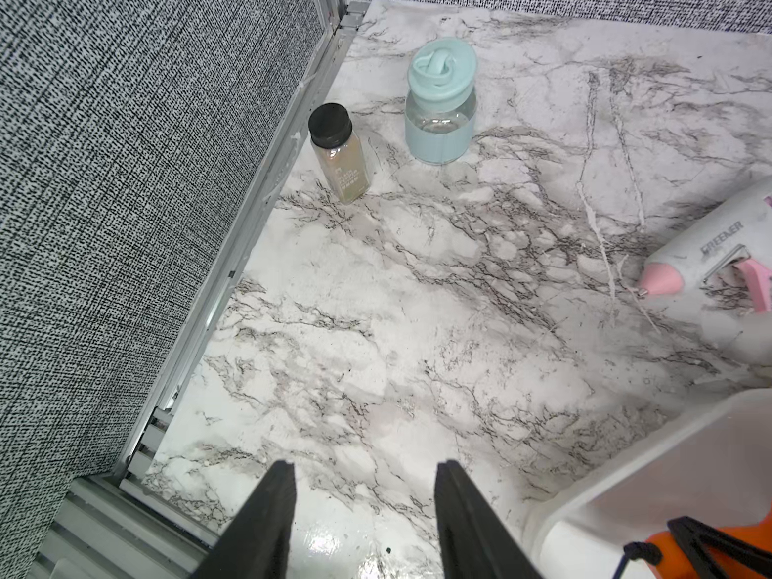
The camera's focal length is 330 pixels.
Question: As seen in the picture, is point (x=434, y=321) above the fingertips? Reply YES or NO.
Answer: YES

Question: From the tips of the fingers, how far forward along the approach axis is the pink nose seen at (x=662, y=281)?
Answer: roughly 20.6 cm

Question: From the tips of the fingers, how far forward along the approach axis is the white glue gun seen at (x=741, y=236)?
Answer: roughly 22.1 cm

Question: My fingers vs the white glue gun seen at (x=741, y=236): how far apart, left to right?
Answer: 34.3 cm right

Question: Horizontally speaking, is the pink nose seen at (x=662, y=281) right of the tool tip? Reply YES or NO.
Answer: YES

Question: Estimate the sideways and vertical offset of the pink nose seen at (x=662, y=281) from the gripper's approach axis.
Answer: 27.3 cm right, 4.1 cm down

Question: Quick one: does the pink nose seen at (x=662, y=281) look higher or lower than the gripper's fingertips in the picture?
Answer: higher

